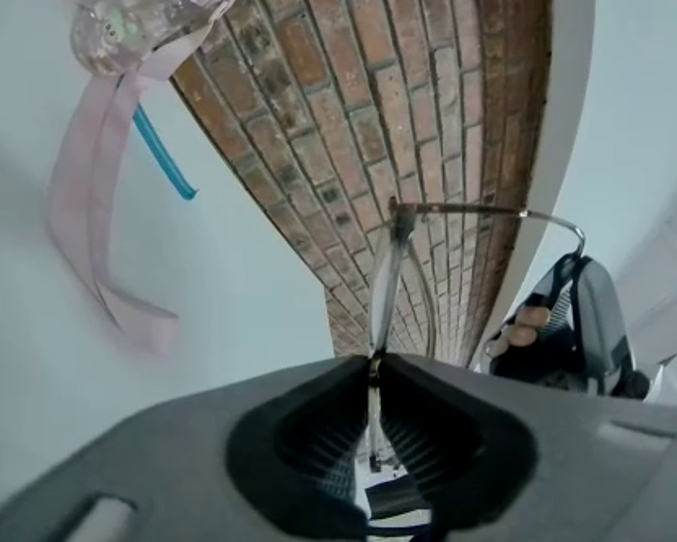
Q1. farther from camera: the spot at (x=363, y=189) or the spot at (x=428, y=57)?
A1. The spot at (x=363, y=189).

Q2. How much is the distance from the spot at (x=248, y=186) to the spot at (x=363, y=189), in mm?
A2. 244 millimeters.

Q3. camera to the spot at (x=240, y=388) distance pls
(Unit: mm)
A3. 78 millimeters.

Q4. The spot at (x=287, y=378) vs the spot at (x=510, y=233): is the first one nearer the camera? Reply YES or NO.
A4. YES.

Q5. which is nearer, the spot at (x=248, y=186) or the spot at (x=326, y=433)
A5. The spot at (x=326, y=433).

